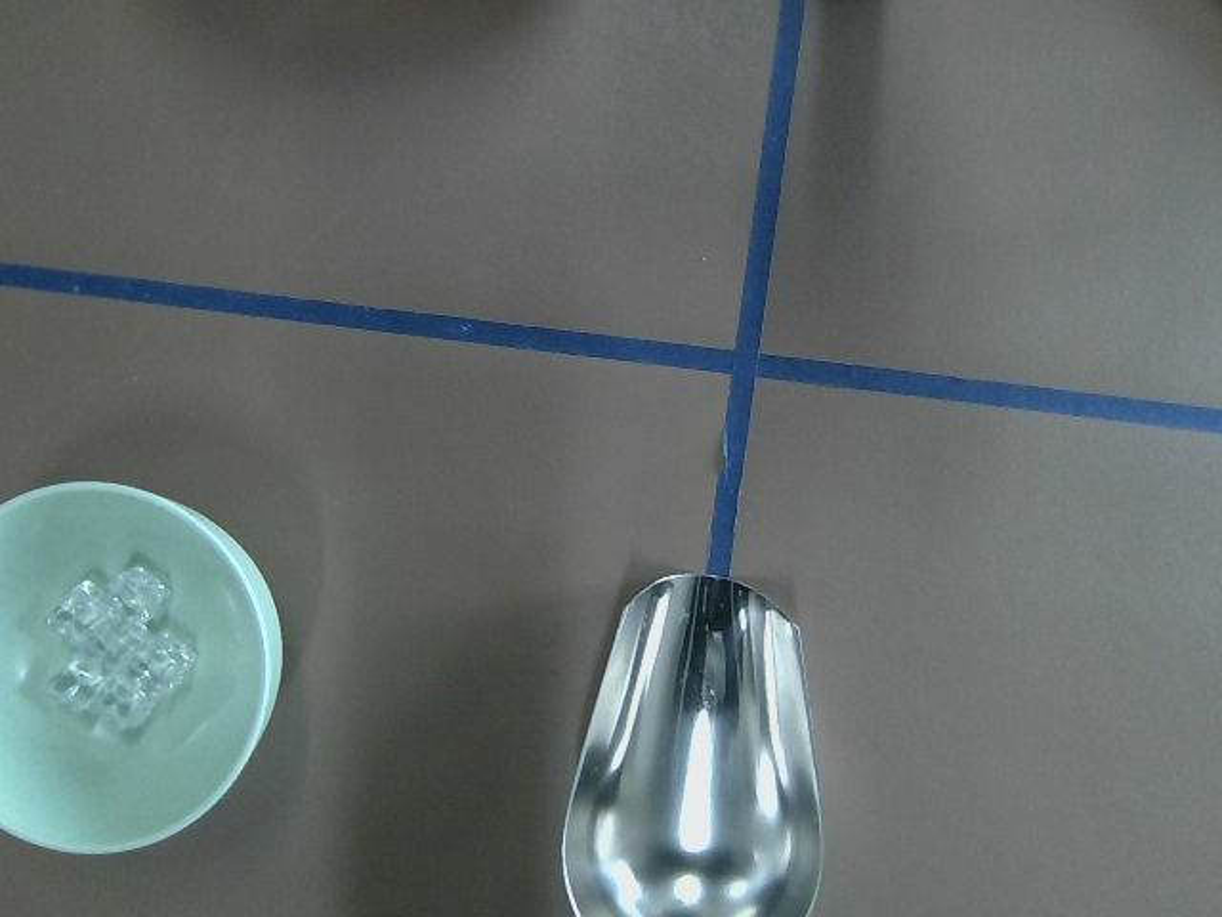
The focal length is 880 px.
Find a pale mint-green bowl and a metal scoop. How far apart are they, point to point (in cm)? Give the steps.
Pale mint-green bowl: pixel (86, 788), depth ≈ 35.1 cm
Metal scoop: pixel (694, 820), depth ≈ 33.9 cm
Offset in the image plane ≈ 24.1 cm
Depth offset = 35.1 - 33.9 = 1.2 cm
Total distance = √(offset in the image plane² + depth offset²) = √(24.1² + 1.2²) = 24.1 cm
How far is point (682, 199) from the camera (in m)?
0.367
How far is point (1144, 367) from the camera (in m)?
0.359
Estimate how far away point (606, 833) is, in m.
0.343
